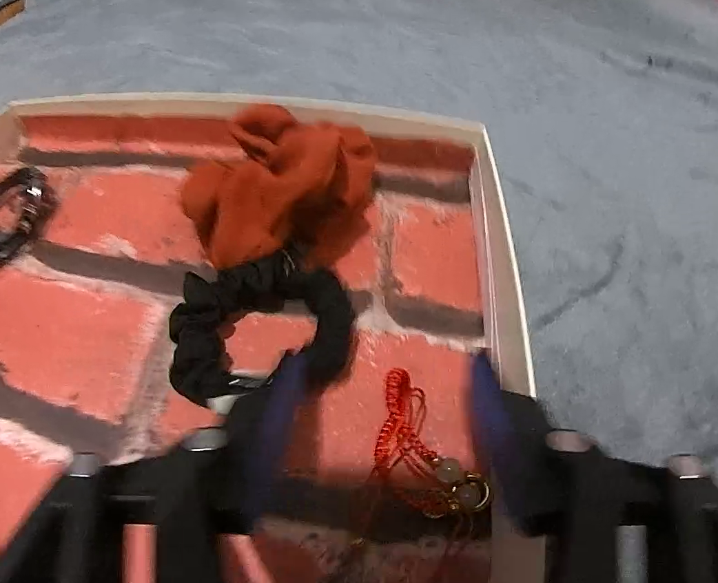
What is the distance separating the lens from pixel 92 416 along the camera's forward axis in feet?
0.417

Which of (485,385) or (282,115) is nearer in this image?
(485,385)

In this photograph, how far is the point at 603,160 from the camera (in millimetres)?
255

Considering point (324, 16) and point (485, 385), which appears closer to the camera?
point (485, 385)

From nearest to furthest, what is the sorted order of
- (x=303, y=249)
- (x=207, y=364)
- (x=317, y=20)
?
(x=207, y=364), (x=303, y=249), (x=317, y=20)

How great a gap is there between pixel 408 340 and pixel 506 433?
0.073 metres

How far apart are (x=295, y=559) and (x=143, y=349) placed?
0.093 metres

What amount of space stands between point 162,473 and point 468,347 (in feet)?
0.387

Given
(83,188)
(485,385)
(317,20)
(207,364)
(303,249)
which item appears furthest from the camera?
(317,20)

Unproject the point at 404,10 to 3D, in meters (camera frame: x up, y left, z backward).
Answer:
(0.354, -0.054, -0.453)

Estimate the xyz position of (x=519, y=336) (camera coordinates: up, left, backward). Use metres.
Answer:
(-0.015, -0.050, -0.126)

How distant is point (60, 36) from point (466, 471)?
0.660 metres

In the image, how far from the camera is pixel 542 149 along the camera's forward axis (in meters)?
0.258

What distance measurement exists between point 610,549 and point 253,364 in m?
0.126

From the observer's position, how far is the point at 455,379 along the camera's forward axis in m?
0.149

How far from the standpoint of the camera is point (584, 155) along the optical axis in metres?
0.258

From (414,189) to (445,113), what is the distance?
0.331ft

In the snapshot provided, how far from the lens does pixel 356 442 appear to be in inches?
5.24

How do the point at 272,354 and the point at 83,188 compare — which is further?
the point at 83,188

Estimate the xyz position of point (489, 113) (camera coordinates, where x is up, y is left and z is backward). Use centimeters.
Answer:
(13.1, -9.6, -28.6)

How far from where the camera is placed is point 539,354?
160mm

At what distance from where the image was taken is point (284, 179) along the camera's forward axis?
142 mm

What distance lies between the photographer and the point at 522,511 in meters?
0.068
